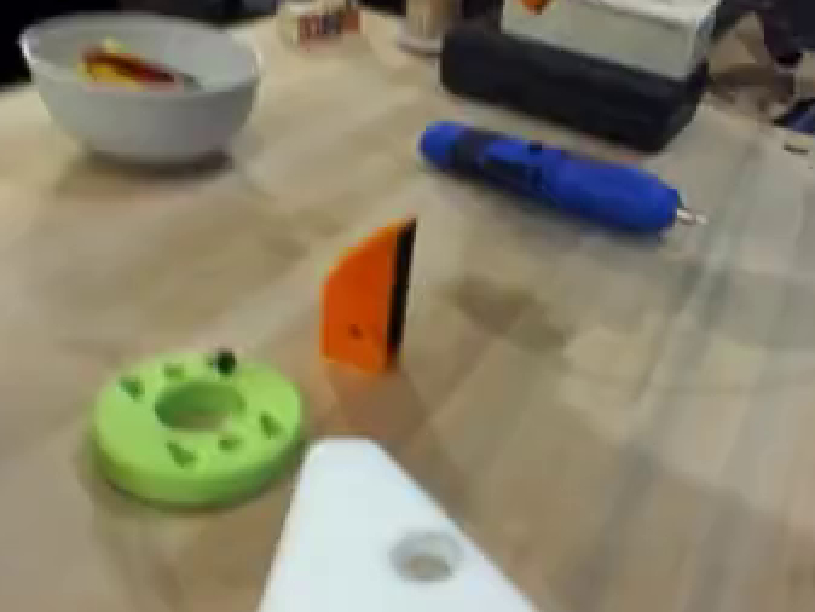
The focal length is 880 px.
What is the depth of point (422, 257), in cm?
57.6
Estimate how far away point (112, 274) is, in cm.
49.9
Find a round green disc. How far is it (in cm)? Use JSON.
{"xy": [194, 426], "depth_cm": 40.1}
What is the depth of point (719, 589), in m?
0.383
